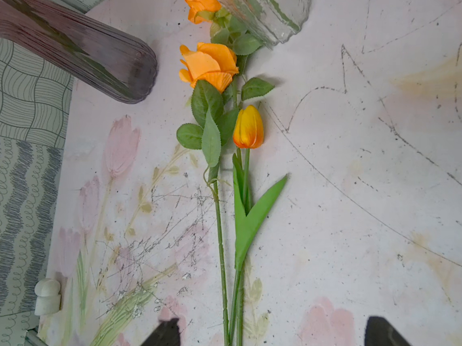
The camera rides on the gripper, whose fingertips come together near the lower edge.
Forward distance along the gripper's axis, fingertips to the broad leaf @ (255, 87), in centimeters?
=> approximately 26.3 centimeters
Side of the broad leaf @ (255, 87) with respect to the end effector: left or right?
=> left
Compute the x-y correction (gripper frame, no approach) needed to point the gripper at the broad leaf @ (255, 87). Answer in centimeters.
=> left: 1.9 centimeters and up: 3.5 centimeters
